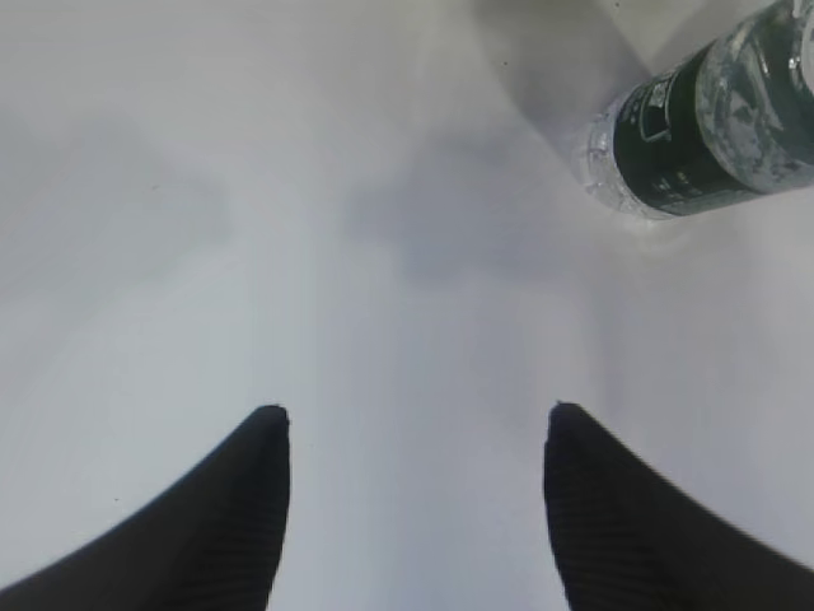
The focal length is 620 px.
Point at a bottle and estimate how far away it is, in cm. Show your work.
Pixel: (716, 134)
Endpoints: (689, 58), (725, 205)
Apparent size = √((725 - 689)² + (205 - 58)²) = 151 px
Actual size ≈ 5.1 cm
Depth = focal length × actual size / apparent size = 620 × 5.1 / 151 = 20.9 cm
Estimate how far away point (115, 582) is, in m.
0.065
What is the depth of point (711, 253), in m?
0.283
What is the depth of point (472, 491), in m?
0.262
